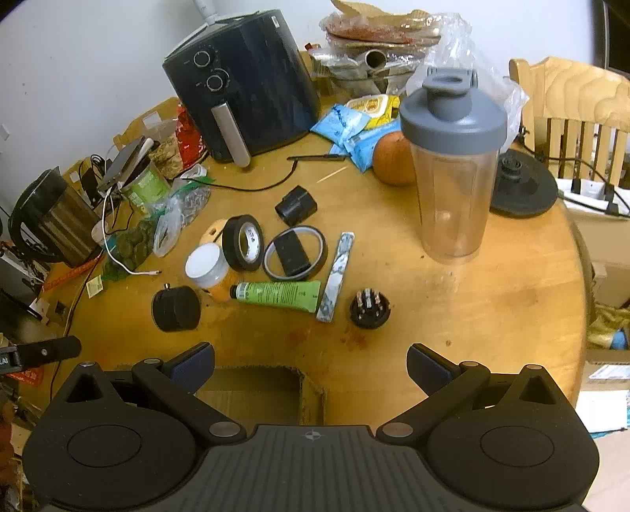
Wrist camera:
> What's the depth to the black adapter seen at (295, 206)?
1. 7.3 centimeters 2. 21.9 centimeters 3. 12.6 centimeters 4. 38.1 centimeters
4
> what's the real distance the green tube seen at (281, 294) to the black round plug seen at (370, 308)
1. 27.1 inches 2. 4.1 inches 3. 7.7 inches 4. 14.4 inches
2
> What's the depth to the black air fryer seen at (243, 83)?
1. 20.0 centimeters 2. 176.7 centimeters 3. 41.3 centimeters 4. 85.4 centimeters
3
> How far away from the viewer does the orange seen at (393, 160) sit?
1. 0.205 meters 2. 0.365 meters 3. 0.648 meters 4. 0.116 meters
2
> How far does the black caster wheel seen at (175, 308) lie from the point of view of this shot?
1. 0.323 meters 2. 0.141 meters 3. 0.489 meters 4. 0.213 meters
1
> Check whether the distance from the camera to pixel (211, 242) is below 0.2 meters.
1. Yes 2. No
2
